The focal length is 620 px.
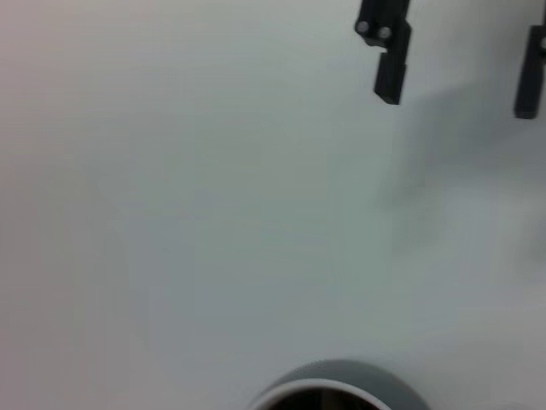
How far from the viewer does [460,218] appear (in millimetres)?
318

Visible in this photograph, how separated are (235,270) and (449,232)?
0.371 ft

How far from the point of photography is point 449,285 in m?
0.312

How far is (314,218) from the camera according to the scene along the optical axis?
336mm

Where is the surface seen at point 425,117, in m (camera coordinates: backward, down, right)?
(-0.334, -0.046, 0.080)

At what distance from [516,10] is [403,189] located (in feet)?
0.364

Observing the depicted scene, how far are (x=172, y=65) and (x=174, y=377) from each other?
0.184m

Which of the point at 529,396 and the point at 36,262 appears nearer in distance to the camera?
the point at 529,396

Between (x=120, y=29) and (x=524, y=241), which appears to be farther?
(x=120, y=29)

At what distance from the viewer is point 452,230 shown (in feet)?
1.041

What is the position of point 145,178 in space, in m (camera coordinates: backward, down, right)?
(-0.368, -0.016, -0.076)

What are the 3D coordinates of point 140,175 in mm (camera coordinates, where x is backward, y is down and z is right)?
(-370, -18, -79)

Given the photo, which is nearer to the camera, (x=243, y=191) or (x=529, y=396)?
(x=529, y=396)

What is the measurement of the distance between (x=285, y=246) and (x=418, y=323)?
7.8 cm

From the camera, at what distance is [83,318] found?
1.175ft

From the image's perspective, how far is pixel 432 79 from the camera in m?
0.337

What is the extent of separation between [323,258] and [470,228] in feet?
0.244

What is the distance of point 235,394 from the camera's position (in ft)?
1.070

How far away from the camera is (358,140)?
0.340 meters

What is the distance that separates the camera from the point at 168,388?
13.23 inches

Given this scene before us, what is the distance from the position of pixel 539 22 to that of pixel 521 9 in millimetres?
11
